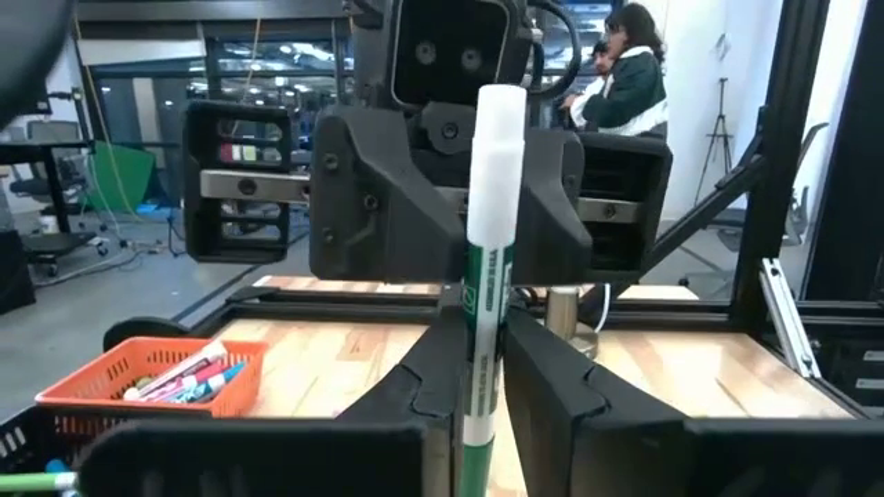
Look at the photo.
Looking at this photo, which side of the green marker @ <499, 138> holds the purple marker @ <198, 394>, left or right?
Left.

Does the purple marker @ <198, 394> miss out on being the less distant of it and the green marker @ <499, 138> from the lens?
Yes.

Imagine walking toward the camera from a point far beyond both objects along its line of sight. Which would you reach second, the green marker @ <499, 138> or the purple marker @ <198, 394>?
The green marker.

Seen from the camera, which direction should I sweep my arm to get from the green marker @ <499, 138> over to the purple marker @ <198, 394>: left or right?
Left.

Viewed upside down, would the purple marker @ <198, 394> look higher in the photo than the green marker @ <499, 138>?
Yes.

